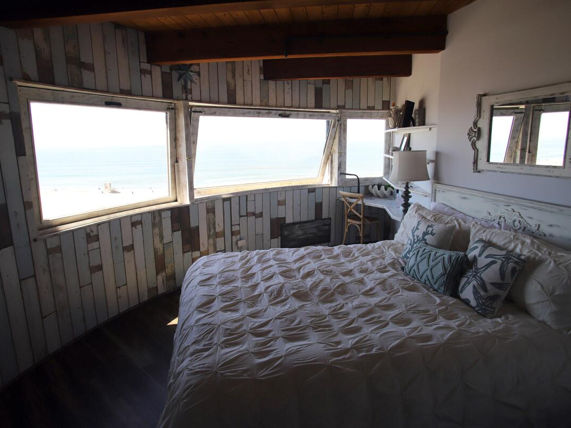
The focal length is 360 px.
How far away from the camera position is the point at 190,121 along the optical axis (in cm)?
363

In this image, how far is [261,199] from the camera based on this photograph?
4.40 metres

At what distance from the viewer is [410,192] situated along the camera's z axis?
13.1ft

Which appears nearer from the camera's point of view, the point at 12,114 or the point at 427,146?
the point at 12,114

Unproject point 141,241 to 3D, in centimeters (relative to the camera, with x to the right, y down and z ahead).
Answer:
(-135, 26, 335)

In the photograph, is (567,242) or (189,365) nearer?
(189,365)

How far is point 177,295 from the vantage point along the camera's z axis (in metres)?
3.64

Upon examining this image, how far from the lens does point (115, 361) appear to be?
2.54 metres

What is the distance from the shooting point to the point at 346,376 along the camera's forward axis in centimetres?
149

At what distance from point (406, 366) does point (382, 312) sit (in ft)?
1.41

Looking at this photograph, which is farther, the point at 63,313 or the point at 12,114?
the point at 63,313

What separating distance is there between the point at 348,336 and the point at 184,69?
114 inches

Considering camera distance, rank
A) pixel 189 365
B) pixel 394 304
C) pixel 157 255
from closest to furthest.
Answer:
pixel 189 365 < pixel 394 304 < pixel 157 255

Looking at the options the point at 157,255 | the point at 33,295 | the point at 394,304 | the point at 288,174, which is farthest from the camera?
the point at 288,174

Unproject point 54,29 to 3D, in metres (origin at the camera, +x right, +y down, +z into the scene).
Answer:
(-1.60, -1.28, 2.49)

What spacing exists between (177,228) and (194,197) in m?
0.38

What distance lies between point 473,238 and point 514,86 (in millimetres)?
1113

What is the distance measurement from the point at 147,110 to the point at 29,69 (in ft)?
3.42

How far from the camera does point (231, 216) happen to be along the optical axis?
13.7 feet

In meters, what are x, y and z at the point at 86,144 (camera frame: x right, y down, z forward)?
(-1.63, -0.57, 2.95)

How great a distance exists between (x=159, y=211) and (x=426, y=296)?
253cm

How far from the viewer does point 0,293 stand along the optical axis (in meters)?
2.25

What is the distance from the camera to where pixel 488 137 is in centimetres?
276
